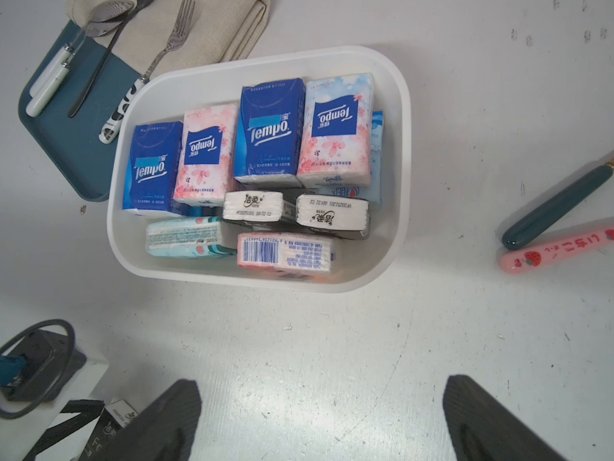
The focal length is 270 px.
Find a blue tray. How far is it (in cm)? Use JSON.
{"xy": [67, 136], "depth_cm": 34.1}
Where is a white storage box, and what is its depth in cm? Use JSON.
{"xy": [181, 89], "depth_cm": 24.4}
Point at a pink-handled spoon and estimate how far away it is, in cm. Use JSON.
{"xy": [536, 256], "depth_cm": 19.7}
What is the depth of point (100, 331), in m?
0.289
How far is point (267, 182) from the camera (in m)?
0.220
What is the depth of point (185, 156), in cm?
22.7
